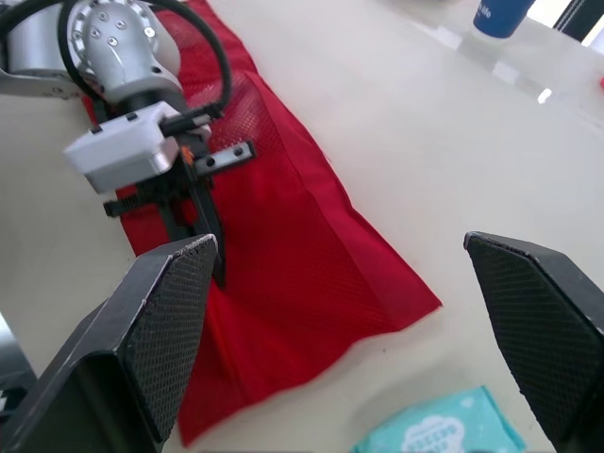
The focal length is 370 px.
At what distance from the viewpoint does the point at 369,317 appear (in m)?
0.261

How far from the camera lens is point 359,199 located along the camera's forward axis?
32.8 cm

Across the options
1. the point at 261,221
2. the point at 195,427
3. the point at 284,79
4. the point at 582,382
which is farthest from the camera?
the point at 284,79

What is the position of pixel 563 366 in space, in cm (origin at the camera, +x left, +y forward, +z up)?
(-4.7, 6.5, -2.6)

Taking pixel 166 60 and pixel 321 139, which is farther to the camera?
pixel 321 139

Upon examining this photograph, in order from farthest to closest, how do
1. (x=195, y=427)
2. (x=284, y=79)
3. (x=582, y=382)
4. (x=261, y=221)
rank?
(x=284, y=79) > (x=261, y=221) > (x=195, y=427) > (x=582, y=382)

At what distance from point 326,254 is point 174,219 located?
0.373 ft

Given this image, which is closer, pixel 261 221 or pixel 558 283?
pixel 558 283

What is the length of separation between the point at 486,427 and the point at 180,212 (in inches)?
9.38

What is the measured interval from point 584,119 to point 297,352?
45.9 centimetres

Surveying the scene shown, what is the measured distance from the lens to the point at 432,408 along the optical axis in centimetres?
22.0

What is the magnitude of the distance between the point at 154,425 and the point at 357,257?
0.748 ft

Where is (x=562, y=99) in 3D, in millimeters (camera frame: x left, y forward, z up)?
(-335, 463, 159)

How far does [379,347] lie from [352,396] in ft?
0.128

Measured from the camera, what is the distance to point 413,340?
26.4 cm

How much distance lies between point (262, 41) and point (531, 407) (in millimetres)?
457

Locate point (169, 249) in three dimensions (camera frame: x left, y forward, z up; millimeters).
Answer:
(29, 82, -6)

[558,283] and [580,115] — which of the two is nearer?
[558,283]

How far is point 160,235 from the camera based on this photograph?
0.282m

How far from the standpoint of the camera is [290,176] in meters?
0.320

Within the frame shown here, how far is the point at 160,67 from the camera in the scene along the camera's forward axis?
24.4 cm

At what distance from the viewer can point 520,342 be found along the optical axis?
3.04 inches

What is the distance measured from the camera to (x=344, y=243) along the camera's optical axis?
11.34 inches
